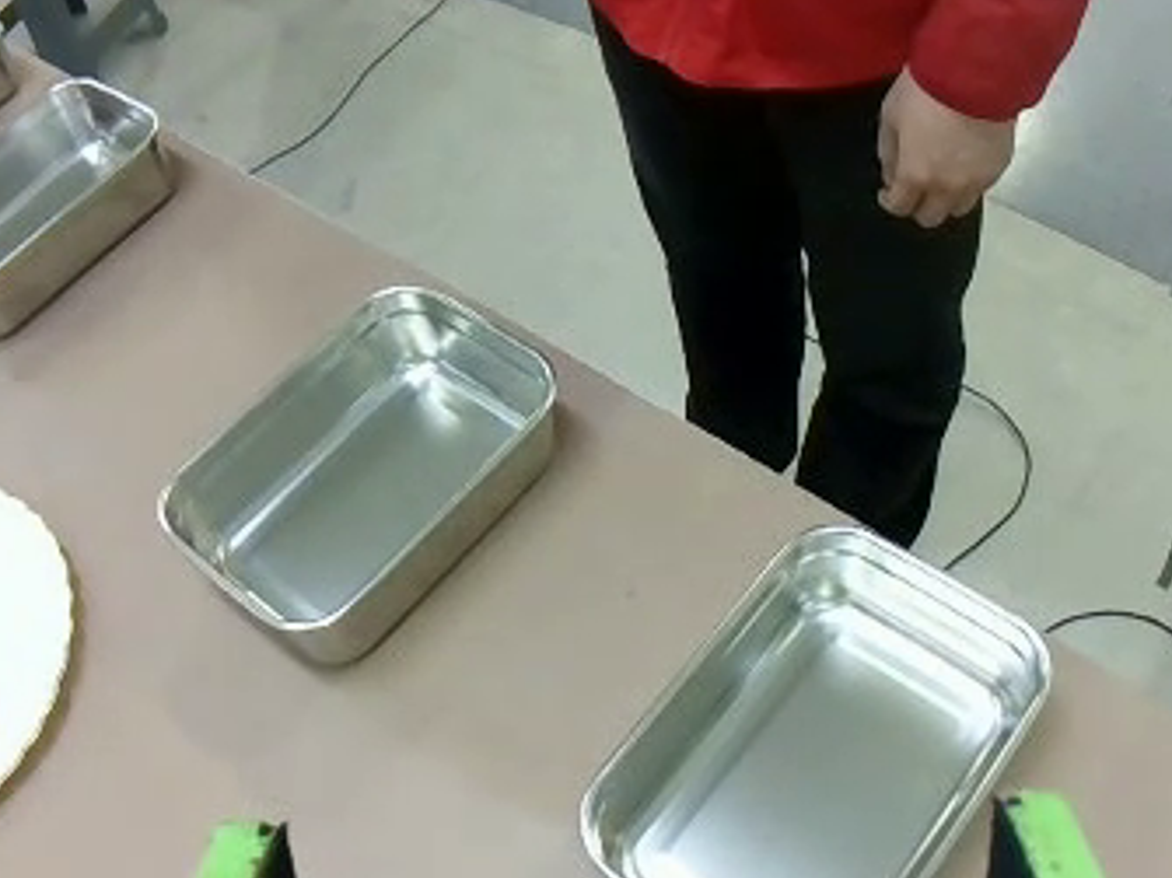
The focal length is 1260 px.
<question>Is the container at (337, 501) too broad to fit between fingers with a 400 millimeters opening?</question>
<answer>No.</answer>
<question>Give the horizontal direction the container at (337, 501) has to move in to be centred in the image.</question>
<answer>Right.</answer>
